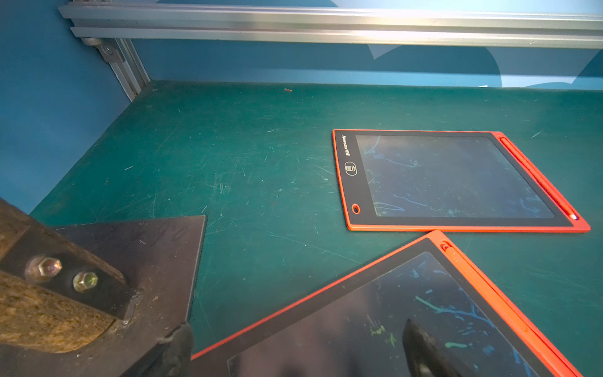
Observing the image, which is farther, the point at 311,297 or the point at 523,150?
the point at 523,150

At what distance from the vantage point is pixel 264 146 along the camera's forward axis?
0.255m

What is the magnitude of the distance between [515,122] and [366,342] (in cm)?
36.1

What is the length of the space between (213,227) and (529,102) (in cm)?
48.9

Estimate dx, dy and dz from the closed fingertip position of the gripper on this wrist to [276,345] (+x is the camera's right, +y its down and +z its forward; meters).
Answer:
(-0.014, 0.032, 0.038)

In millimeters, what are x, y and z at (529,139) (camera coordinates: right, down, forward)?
(298, -80, 272)

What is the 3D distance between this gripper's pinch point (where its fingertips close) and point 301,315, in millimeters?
53

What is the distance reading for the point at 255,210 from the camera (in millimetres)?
199

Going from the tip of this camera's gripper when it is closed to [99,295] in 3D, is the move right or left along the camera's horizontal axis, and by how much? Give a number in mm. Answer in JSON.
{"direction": "left", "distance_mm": 116}

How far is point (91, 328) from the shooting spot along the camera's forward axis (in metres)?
0.127

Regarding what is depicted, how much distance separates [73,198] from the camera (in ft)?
0.680

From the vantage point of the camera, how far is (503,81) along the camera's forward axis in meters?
0.369

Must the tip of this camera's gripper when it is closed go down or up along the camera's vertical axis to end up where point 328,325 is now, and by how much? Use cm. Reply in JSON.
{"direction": "down", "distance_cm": 2.4}

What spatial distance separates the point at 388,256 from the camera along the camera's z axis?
0.171 m

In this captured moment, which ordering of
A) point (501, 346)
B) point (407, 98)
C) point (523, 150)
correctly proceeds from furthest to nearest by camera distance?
point (407, 98), point (523, 150), point (501, 346)

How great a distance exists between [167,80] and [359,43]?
0.316 metres

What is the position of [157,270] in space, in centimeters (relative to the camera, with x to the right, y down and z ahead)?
(-10.8, 4.7, 16.2)

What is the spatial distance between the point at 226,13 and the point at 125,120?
0.191 meters

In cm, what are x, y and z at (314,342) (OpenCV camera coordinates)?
(1.1, 8.1, 13.4)

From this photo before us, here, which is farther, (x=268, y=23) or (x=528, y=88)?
(x=528, y=88)

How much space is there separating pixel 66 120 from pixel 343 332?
384 millimetres

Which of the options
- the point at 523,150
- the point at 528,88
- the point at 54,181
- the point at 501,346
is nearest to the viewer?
the point at 501,346

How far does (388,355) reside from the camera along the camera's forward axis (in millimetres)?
131

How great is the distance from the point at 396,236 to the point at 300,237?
8.4cm

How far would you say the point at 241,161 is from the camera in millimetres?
239

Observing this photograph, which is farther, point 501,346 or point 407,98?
point 407,98

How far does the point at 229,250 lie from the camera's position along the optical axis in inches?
6.89
